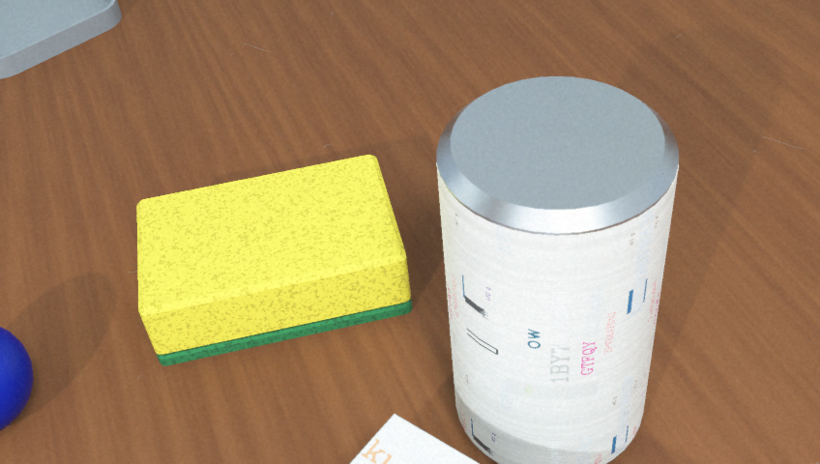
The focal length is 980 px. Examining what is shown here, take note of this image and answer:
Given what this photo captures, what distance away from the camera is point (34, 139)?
19.35 inches

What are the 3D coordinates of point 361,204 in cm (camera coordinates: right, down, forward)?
(-1.9, -1.1, 38.8)

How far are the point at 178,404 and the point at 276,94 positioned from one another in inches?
7.63

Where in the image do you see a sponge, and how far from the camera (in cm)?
[269,259], 37.0 cm

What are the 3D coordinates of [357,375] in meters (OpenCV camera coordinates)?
(-0.020, 0.054, 0.368)

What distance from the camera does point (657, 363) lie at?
1.184 ft

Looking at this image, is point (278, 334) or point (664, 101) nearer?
point (278, 334)

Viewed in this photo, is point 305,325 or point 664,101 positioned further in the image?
point 664,101

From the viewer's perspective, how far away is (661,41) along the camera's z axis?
0.51m

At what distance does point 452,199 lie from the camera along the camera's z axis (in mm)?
262

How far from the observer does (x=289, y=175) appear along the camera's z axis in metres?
0.41

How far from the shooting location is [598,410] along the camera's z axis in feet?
0.99

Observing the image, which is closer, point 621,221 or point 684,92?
point 621,221

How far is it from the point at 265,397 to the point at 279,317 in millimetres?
31

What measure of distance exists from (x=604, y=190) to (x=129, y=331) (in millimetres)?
222

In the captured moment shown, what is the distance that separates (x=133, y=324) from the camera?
0.40 meters

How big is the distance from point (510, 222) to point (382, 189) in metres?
0.15

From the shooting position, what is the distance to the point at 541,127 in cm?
27.1
